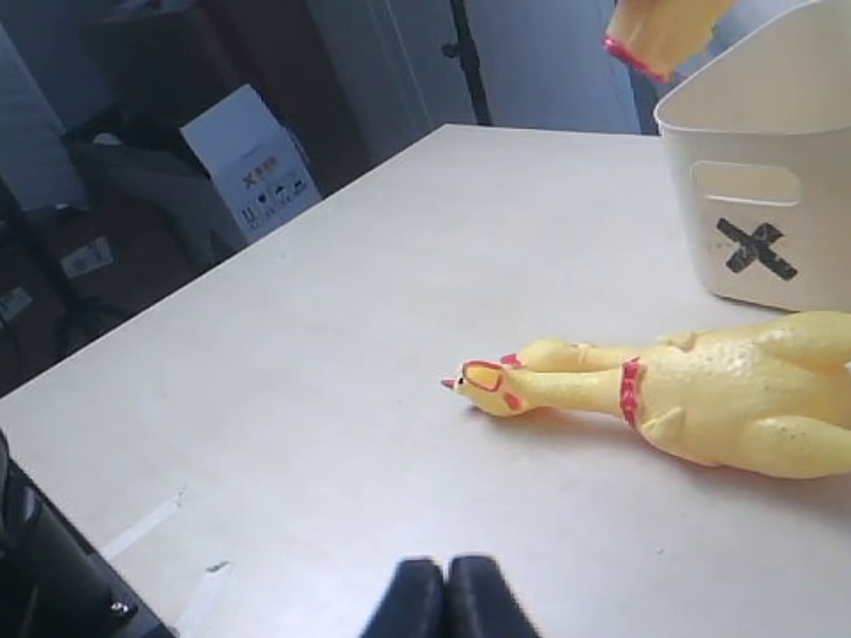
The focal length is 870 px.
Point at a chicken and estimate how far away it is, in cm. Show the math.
Position in the image: (760, 396)
Endpoints: (727, 329), (727, 465)
Size in pixels = 465 - 329 = 136 px
Real size ≈ 7.8 cm
Distance from the camera = focal length × real size / size in pixels = 870 × 7.8 / 136 = 49.9 cm
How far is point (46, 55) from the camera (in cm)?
239.4
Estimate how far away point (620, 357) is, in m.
0.596
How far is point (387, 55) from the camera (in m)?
1.971
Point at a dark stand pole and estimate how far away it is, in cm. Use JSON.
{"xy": [85, 313], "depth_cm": 180.8}
